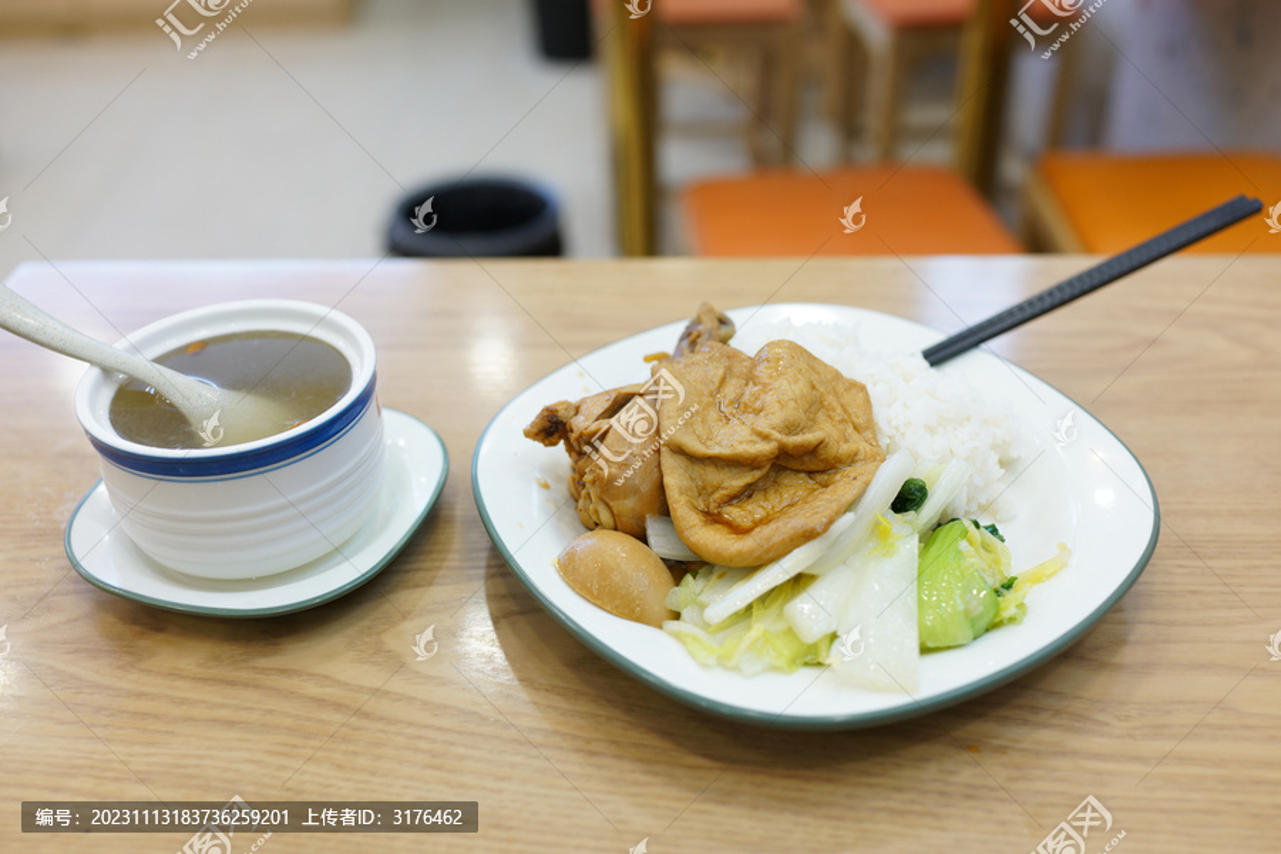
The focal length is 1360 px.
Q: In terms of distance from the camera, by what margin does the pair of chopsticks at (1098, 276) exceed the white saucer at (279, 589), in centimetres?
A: 7.8cm
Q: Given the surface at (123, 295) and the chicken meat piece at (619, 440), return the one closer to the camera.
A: the chicken meat piece at (619, 440)
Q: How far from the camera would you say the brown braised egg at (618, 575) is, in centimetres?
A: 47.8cm
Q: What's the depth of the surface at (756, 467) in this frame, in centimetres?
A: 50.0cm
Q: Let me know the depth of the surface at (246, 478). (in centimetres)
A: 47.2cm
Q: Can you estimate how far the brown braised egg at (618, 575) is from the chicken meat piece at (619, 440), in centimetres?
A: 5.3cm
